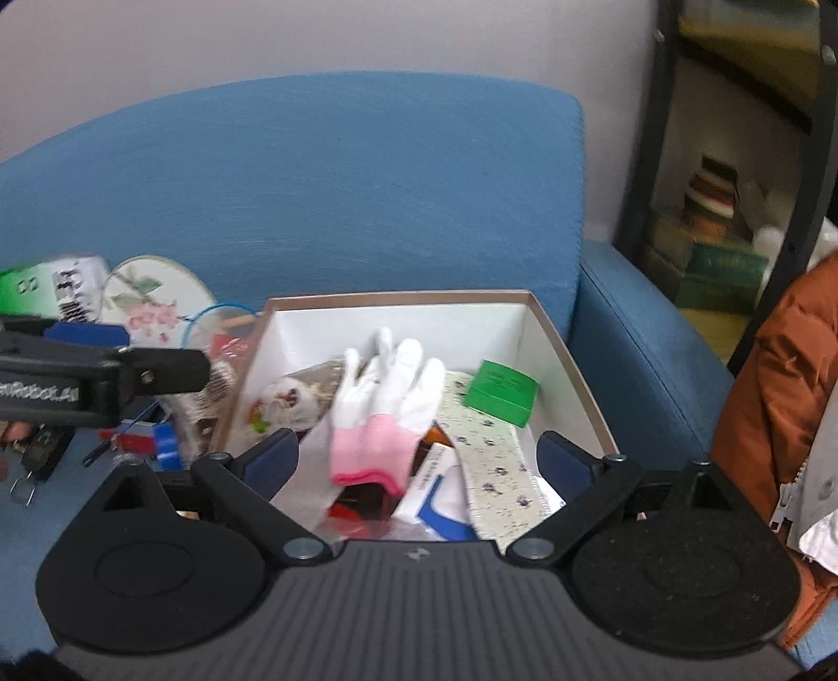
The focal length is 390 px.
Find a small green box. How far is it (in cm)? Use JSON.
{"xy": [500, 392], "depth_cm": 33.3}
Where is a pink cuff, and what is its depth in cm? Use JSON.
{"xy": [376, 447], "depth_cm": 27.2}
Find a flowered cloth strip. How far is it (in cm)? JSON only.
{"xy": [492, 446], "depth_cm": 29.6}
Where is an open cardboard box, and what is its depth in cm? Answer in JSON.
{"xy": [565, 366], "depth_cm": 30.7}
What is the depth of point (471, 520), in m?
0.24
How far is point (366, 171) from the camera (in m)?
0.36
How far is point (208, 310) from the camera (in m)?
0.37
